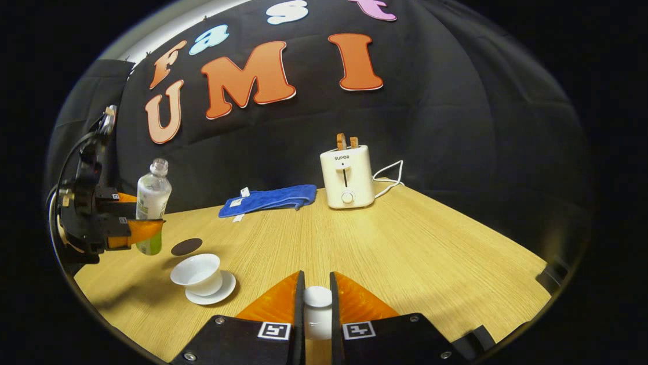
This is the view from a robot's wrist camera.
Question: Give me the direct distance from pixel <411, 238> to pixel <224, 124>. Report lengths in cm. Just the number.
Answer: 79.8

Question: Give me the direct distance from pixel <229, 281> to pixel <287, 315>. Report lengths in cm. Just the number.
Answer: 20.1

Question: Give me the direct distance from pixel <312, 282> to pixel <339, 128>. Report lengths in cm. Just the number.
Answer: 63.5

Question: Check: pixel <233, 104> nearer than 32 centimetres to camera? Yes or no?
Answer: No

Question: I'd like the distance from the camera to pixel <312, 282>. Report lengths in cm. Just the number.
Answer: 23.0

